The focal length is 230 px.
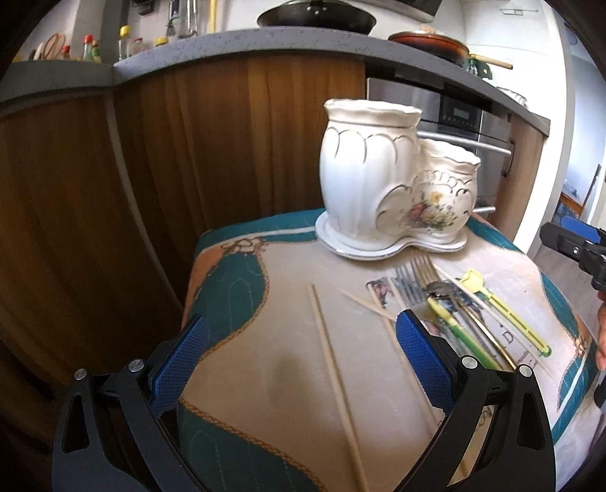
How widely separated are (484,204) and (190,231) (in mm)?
890

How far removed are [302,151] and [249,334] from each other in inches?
13.51

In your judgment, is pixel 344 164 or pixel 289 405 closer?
pixel 289 405

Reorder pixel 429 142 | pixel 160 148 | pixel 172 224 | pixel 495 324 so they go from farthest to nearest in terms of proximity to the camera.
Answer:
pixel 172 224 > pixel 160 148 > pixel 429 142 > pixel 495 324

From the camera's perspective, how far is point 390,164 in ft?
0.518

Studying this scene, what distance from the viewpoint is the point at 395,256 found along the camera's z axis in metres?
0.236

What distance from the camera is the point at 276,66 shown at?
0.972 feet

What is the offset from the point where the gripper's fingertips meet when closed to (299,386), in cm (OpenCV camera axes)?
(-0.2, 5.4, 0.4)

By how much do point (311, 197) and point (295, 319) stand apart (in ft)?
1.088

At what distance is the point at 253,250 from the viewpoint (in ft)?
0.788

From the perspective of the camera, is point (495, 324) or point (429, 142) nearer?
point (495, 324)

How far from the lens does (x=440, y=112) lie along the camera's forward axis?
1.329 ft

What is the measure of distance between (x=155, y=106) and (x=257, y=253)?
319mm

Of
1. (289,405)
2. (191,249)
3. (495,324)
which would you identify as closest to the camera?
(289,405)

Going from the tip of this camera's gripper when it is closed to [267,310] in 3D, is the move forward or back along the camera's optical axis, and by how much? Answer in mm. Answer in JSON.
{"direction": "forward", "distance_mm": 54}

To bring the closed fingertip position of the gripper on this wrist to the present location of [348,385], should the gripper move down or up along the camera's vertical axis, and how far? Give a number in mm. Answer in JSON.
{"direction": "down", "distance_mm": 55}

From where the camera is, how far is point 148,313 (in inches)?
14.60

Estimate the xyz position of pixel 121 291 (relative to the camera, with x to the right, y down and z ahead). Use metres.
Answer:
(-0.290, 0.066, 0.284)

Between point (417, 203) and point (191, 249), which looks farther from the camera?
point (191, 249)

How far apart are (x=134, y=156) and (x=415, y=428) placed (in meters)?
0.513

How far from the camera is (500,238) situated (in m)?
0.258

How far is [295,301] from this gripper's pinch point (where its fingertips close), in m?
0.064

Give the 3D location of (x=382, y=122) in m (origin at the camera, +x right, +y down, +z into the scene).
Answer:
(0.057, -0.092, 0.144)

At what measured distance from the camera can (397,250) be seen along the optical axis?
0.695 feet

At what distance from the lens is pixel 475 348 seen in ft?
0.437

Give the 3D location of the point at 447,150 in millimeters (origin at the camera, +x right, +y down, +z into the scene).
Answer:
(163, -112, 209)

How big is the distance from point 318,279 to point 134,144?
0.389m
